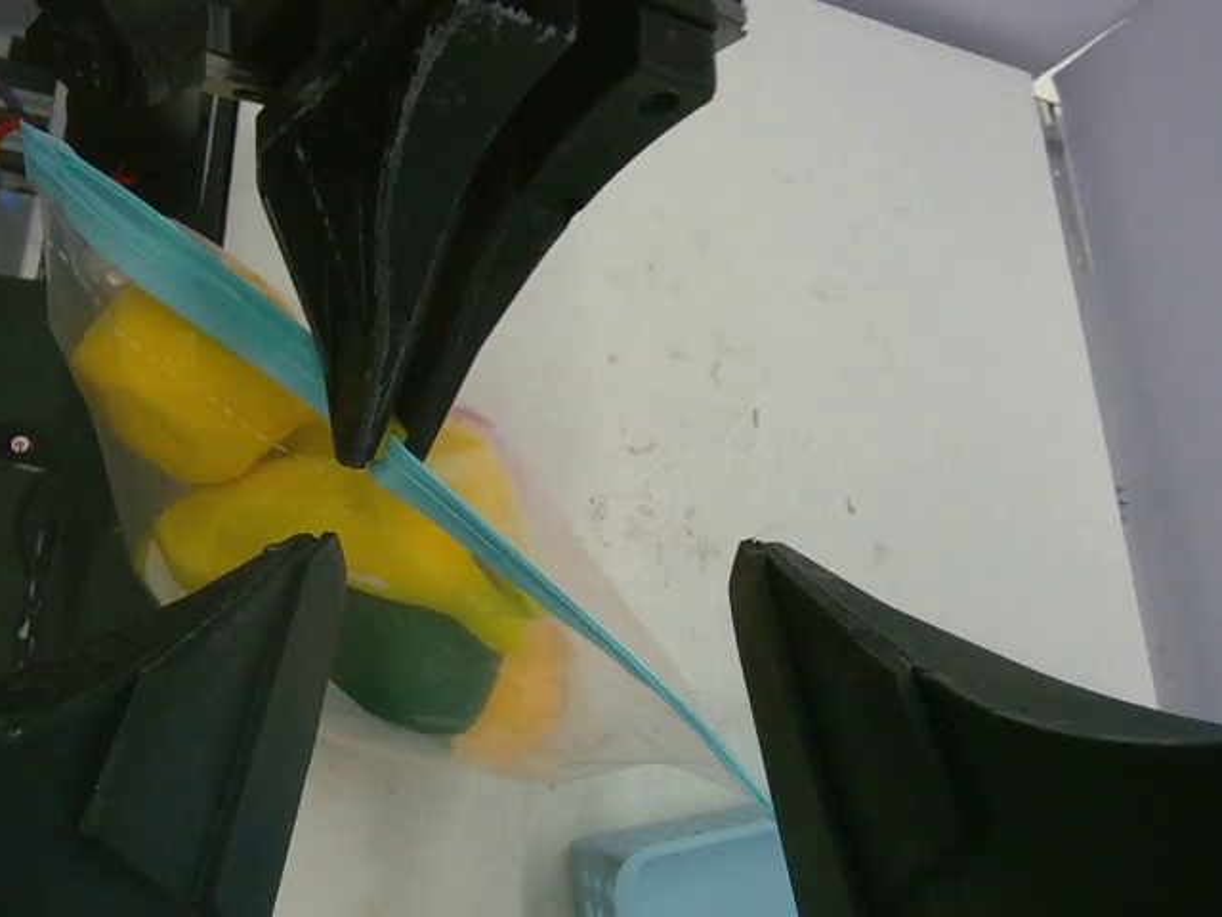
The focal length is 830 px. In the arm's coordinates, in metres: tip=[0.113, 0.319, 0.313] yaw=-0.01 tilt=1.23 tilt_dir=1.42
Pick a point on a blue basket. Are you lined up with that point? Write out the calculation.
Blue basket: at (695, 868)
Going straight down, the gripper lands at: (414, 626)
Error right in the image ≈ 0.212 m
Error up in the image ≈ -0.101 m
Image right, in the arm's axes = (cos(yaw), sin(yaw)) = (cos(-0.01), sin(-0.01)) = (1.000, -0.010)
Image up, in the arm's axes = (-sin(yaw), cos(yaw)) = (0.010, 1.000)
Move = error right × image right + error up × image up = 0.212 × (1.000, -0.010) + (-0.101) × (0.010, 1.000) = (0.211, -0.103) m
Goal = tip + move = (0.113, 0.319) + (0.211, -0.103) = (0.324, 0.216) m
Length of the move = √(0.211² + (-0.103)²) = 0.235 m
Lined up (within 0.02 m)? 0.235 ≥ 0.02, so no
